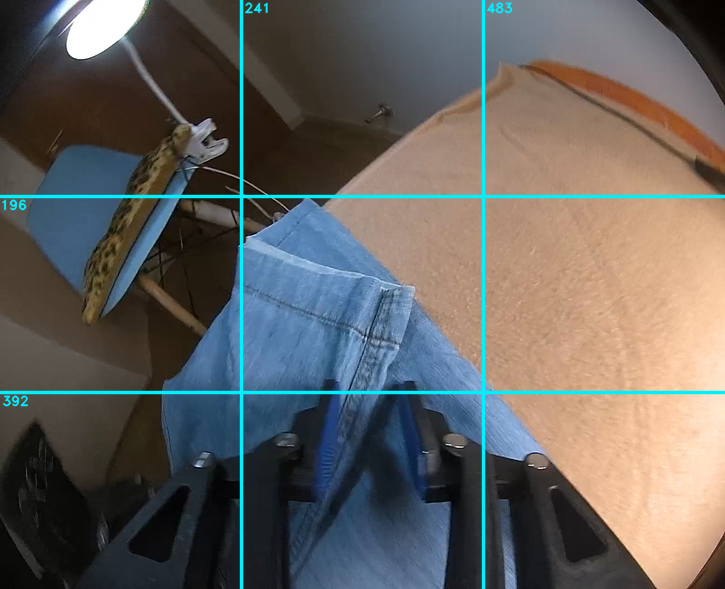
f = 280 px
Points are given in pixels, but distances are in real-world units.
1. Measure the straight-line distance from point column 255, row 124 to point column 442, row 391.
distance from point column 255, row 124 to point column 442, row 391 is roughly 1.371 m
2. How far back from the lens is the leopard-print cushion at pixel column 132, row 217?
From the lens, the leopard-print cushion at pixel column 132, row 217 is about 0.292 m away.
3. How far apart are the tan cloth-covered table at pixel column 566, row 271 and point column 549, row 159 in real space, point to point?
The tan cloth-covered table at pixel column 566, row 271 and point column 549, row 159 sit about 0.087 m from each other.
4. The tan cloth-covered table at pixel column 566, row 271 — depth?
Looking through the camera, the tan cloth-covered table at pixel column 566, row 271 is about 0.111 m away.
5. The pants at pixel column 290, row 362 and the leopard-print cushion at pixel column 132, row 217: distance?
The distance of the pants at pixel column 290, row 362 from the leopard-print cushion at pixel column 132, row 217 is about 0.374 m.
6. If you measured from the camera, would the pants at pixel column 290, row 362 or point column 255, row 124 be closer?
Of point column 255, row 124 and the pants at pixel column 290, row 362, the one nearer the lens is the pants at pixel column 290, row 362.
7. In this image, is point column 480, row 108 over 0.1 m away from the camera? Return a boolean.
true
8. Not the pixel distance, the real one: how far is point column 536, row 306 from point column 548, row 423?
The 3D distance between point column 536, row 306 and point column 548, row 423 comes to 0.055 m.
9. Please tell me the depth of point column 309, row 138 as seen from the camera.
The depth of point column 309, row 138 is 0.979 m.
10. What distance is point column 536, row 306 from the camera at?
Point column 536, row 306 appears at a camera distance of 0.114 m.
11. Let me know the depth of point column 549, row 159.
The scene depth at point column 549, row 159 is 0.135 m.
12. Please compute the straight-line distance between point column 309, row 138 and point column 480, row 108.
Straight-line distance, point column 309, row 138 to point column 480, row 108: 1.004 m.
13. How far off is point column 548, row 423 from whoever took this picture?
The camera sees point column 548, row 423 at a depth of 0.093 m.
